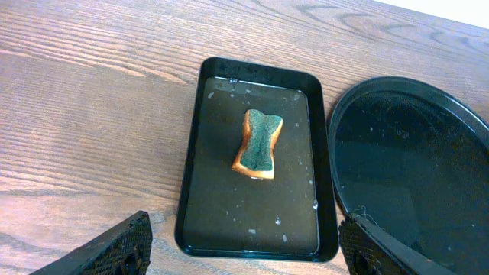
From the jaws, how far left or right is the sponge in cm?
Right by 1.0 cm
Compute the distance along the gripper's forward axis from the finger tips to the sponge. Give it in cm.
20.0 cm
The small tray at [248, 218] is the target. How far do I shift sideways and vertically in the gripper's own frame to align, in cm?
Right by 0.3 cm / down by 15.6 cm
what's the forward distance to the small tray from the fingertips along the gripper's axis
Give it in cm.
16.5 cm
